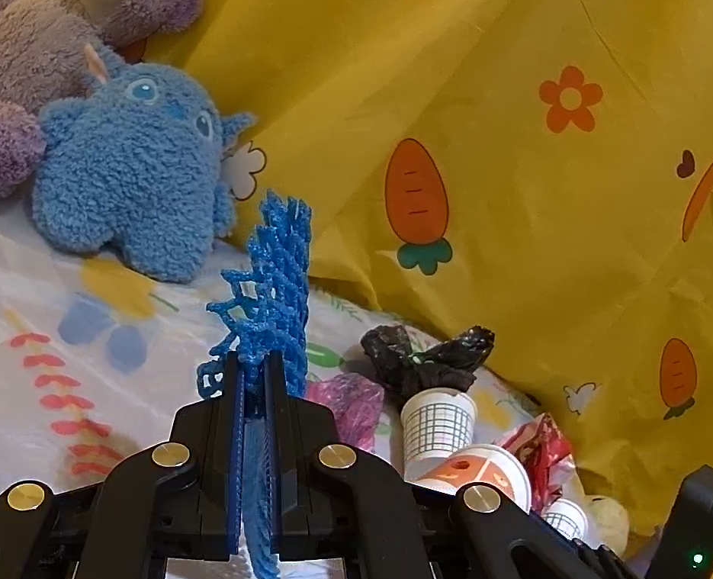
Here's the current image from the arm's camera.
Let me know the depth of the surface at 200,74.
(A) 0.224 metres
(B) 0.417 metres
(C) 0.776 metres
(B) 0.417 metres
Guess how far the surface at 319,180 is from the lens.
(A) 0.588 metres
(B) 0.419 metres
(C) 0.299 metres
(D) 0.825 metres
(B) 0.419 metres
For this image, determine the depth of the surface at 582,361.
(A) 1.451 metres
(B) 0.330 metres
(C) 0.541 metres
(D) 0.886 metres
(C) 0.541 metres
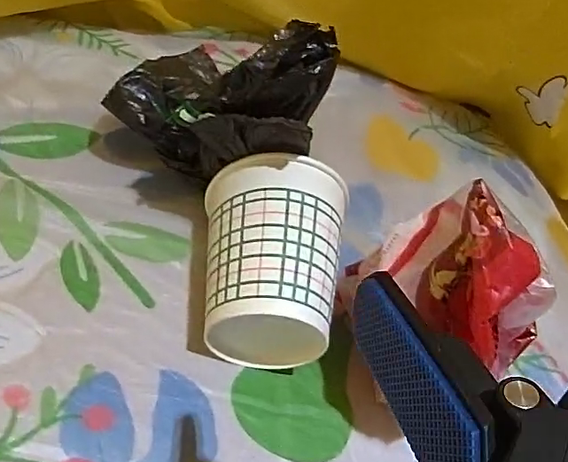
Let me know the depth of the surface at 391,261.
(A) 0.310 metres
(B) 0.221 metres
(B) 0.221 metres
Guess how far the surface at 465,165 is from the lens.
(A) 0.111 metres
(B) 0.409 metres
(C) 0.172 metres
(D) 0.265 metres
(B) 0.409 metres
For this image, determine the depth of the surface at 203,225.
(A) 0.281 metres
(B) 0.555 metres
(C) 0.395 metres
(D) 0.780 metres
(A) 0.281 metres
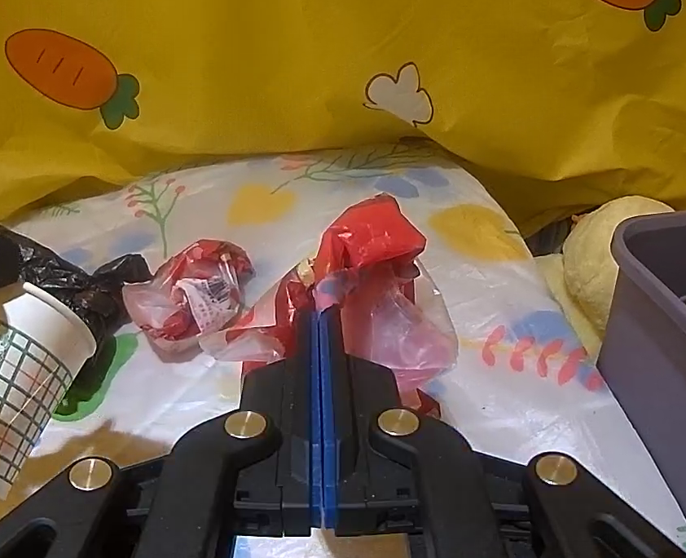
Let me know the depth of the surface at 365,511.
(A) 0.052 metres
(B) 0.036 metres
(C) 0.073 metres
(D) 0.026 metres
(C) 0.073 metres
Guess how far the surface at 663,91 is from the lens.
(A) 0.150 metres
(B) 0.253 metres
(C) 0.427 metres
(C) 0.427 metres
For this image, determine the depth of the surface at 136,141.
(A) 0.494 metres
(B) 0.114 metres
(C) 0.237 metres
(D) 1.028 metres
(A) 0.494 metres
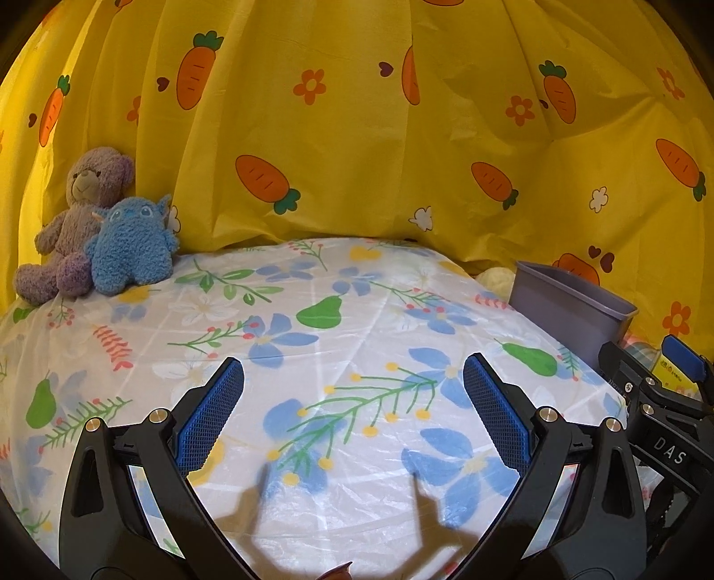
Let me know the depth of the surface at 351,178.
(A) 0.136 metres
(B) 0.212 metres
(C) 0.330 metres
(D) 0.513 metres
(D) 0.513 metres
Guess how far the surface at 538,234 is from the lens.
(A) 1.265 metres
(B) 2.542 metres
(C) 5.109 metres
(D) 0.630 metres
(D) 0.630 metres
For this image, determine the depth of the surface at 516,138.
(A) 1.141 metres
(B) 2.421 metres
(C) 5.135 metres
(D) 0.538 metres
(D) 0.538 metres
